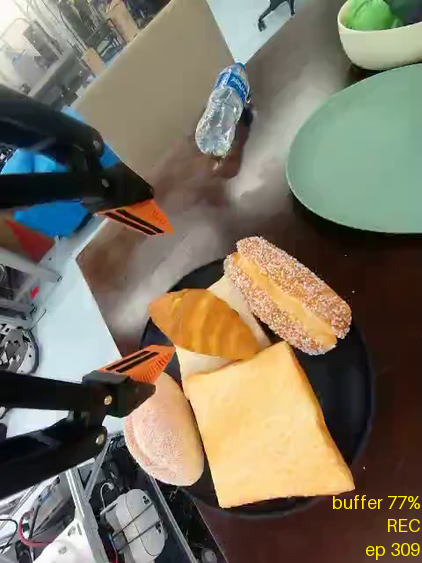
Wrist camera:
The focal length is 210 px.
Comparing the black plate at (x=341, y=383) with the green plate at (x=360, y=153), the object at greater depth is the green plate.
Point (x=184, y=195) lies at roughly three hundred seventy-six millimetres from the camera.
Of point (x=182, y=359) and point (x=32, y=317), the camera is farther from point (x=32, y=317).
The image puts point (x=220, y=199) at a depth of three hundred thirty-four millimetres.
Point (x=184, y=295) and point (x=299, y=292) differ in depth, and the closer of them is point (x=299, y=292).
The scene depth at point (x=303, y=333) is one hundred seventy millimetres.
